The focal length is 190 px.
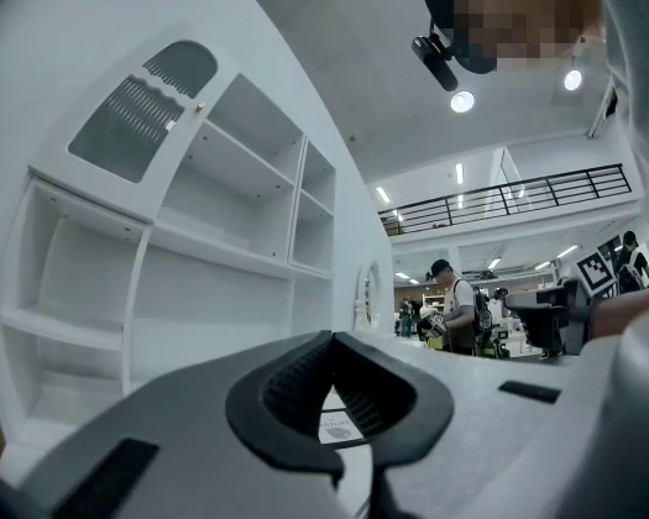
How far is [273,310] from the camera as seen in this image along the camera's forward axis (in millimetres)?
873

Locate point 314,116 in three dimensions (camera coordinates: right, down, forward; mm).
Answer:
(-95, -1211, 1334)

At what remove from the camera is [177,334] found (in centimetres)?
52.6

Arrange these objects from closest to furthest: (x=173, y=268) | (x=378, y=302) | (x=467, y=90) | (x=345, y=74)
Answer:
1. (x=173, y=268)
2. (x=378, y=302)
3. (x=467, y=90)
4. (x=345, y=74)

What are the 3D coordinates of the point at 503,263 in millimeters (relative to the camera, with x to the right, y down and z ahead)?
(5256, 229, 4200)

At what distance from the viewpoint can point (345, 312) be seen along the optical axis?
1.38 meters

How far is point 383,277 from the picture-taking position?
7.267 feet

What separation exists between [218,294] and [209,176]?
0.46 m

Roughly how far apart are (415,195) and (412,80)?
131.22 inches

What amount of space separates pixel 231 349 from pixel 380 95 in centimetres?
543.5

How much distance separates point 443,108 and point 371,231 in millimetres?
4489

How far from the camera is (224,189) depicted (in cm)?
68.5

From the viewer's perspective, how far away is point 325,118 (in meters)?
1.49

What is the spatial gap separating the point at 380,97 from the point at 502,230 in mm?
4297

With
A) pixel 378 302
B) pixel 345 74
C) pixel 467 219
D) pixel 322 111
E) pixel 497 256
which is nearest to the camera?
pixel 322 111

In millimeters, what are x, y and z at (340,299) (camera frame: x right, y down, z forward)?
(114, 290, 1331)

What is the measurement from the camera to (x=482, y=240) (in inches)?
133.18

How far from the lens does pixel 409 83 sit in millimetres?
2999

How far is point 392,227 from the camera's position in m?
4.66

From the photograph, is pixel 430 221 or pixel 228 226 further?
pixel 430 221

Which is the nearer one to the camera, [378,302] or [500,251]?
[378,302]

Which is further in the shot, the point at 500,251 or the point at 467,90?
the point at 500,251

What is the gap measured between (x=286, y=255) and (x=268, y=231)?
0.15m
